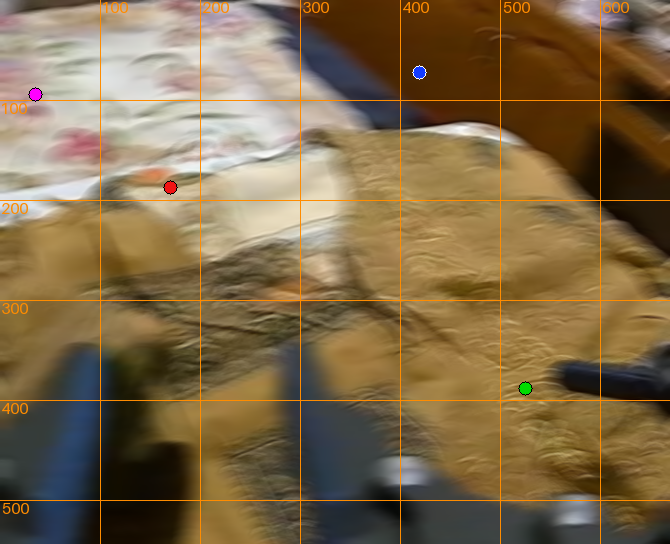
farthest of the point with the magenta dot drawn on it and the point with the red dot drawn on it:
The point with the magenta dot drawn on it.
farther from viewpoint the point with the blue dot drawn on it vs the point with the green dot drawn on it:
The point with the blue dot drawn on it.
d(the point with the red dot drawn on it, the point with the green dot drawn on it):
263 mm.
